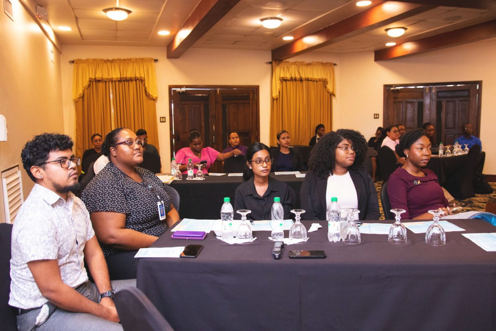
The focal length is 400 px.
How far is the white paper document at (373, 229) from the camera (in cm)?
249.2
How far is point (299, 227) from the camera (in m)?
2.307
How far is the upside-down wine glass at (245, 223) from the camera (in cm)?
230.1
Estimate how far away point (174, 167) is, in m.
5.434
